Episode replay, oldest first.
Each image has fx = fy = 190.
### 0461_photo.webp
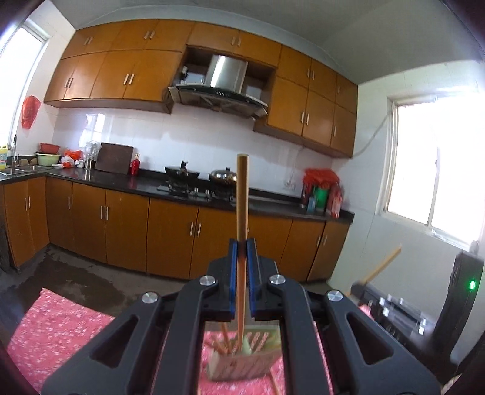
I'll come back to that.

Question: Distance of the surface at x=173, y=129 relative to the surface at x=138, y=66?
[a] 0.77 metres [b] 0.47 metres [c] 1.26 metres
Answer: [a]

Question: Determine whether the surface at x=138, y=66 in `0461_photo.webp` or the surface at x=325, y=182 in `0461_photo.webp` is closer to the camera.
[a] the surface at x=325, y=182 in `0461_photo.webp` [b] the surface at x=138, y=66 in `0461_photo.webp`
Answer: [b]

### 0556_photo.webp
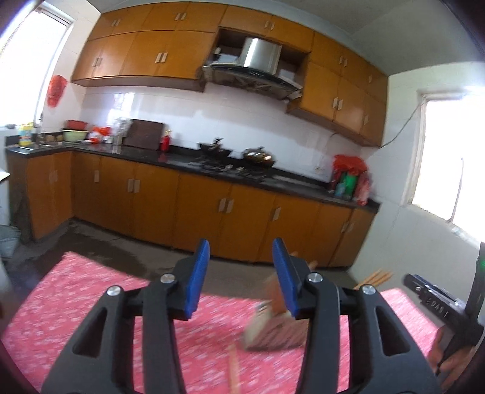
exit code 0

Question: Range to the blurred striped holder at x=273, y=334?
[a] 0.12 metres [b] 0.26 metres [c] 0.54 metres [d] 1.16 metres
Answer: [b]

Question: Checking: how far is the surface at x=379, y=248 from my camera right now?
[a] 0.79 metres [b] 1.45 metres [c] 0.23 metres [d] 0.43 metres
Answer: [b]

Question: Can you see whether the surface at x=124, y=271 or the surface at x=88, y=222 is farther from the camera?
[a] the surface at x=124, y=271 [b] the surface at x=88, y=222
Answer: [b]

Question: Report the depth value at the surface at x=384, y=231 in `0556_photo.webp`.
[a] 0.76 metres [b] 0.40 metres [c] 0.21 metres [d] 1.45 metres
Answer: [d]

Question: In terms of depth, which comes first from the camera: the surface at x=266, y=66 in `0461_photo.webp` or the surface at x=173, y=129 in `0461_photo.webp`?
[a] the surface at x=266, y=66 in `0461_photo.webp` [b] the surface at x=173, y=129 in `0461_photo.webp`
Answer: [a]

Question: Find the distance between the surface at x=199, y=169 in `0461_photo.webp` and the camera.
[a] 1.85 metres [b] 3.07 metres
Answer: [a]

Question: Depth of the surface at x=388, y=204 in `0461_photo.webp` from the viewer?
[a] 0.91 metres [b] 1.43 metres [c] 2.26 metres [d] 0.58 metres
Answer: [b]

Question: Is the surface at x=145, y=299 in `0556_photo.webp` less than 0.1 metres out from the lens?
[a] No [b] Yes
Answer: [b]

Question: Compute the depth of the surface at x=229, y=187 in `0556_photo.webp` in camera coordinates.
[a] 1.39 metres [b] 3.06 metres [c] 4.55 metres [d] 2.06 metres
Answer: [a]

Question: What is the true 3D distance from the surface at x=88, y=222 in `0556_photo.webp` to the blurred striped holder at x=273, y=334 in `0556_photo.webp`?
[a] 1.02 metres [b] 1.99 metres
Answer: [b]

